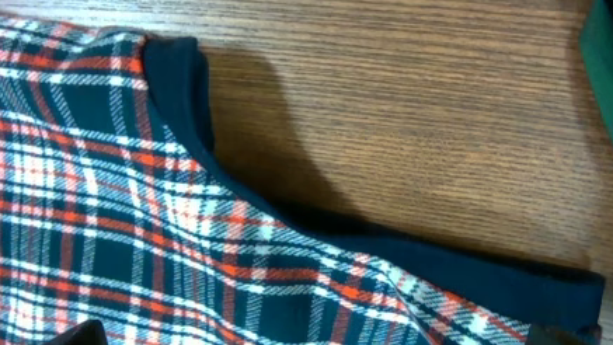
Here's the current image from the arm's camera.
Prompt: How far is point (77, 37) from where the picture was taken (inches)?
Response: 7.5 in

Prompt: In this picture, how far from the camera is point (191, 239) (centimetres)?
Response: 18.2 cm

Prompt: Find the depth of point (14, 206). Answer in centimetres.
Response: 22.0 cm

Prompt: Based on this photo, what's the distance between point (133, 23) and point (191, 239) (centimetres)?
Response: 9.5 cm

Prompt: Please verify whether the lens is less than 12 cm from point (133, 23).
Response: No

